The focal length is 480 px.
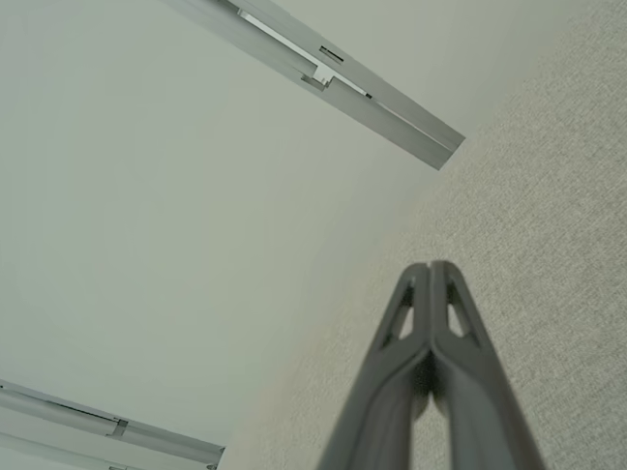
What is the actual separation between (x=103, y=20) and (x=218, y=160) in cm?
24.3

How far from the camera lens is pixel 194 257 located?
3.129 feet

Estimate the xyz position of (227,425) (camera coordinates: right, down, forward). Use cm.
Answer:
(-20.7, 47.4, 124.8)

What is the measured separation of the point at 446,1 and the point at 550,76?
356 millimetres

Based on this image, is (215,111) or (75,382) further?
(75,382)

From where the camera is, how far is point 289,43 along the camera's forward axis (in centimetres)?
69.3

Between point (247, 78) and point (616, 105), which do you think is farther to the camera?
point (247, 78)

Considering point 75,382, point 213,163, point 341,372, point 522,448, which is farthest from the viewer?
point 75,382

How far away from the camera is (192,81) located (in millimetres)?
751

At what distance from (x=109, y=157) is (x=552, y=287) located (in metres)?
0.787

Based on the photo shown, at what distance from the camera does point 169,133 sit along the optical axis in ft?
2.653

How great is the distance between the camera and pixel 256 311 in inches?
40.07

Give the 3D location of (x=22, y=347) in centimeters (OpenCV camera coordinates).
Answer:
(-61.9, 24.4, 116.1)

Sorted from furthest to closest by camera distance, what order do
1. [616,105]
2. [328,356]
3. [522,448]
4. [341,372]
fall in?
[328,356]
[341,372]
[616,105]
[522,448]

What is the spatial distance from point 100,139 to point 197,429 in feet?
2.566

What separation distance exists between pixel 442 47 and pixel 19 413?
1.227 m

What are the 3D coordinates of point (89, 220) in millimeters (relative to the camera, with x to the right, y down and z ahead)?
(-389, -25, 937)

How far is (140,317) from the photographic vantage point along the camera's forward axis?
3.498ft

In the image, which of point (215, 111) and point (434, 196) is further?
point (215, 111)

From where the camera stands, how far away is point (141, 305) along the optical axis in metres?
1.046

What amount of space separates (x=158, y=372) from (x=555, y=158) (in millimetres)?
1082

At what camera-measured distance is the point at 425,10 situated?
63.1 cm

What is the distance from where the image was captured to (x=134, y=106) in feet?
2.598
